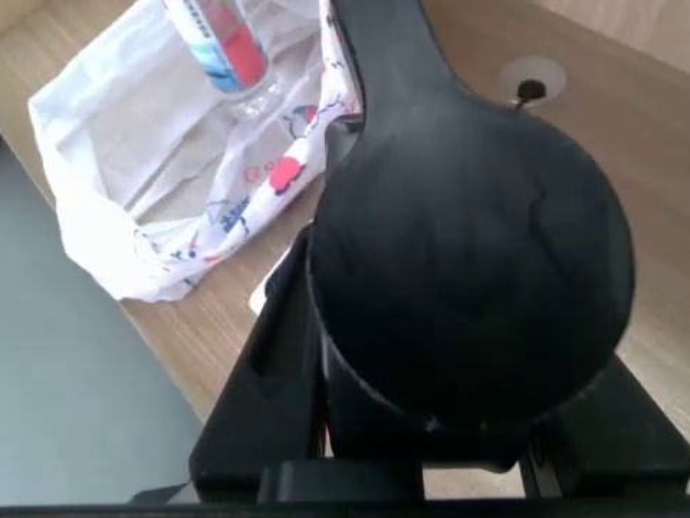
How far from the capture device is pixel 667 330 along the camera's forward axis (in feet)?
1.00

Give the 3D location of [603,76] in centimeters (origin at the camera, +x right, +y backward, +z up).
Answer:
(23.4, -41.2, 16.5)

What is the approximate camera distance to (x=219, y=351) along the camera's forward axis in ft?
1.22

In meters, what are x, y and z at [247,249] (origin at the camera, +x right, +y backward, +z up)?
(-0.082, -0.405, 0.008)

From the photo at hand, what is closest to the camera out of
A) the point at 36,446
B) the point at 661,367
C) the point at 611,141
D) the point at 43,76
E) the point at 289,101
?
the point at 661,367

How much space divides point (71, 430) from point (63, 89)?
1041mm

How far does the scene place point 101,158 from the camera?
439 mm

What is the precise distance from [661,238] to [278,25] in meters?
0.38

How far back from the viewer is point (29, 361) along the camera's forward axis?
4.164ft

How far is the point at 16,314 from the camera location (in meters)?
1.34

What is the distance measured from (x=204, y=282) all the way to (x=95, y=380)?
3.322 ft

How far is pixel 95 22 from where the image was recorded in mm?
617

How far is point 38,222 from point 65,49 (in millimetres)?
1066

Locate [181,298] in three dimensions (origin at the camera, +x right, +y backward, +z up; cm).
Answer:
(-13.6, -39.9, -3.3)

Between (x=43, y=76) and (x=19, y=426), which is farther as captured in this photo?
(x=19, y=426)

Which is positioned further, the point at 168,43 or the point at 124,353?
the point at 124,353

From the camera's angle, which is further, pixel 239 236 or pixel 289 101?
pixel 289 101

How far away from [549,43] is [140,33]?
380 mm

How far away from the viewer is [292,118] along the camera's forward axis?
1.484 ft

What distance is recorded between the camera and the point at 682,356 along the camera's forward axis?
29.7 cm

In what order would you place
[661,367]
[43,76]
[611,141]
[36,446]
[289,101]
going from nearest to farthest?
1. [661,367]
2. [611,141]
3. [289,101]
4. [43,76]
5. [36,446]

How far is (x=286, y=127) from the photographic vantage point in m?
0.45

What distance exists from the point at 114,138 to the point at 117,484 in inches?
38.35
